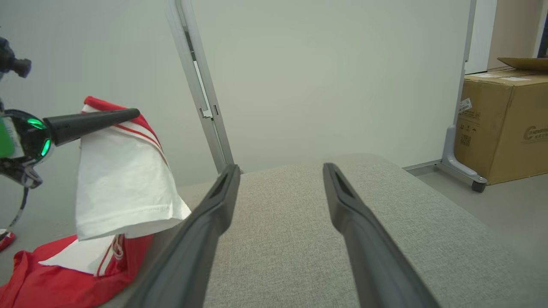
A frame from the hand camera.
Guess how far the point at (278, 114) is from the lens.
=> 29 inches.
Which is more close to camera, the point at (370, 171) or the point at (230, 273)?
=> The point at (230, 273).
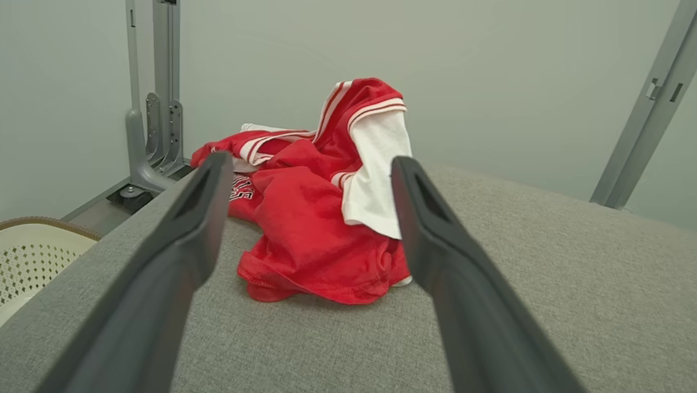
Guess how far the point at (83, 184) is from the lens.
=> 28 inches.
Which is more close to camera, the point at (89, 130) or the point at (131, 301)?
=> The point at (131, 301).
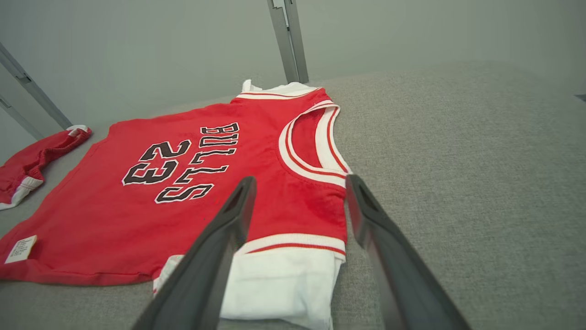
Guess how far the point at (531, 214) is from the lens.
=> 6 inches.
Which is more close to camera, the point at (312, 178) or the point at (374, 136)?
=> The point at (312, 178).
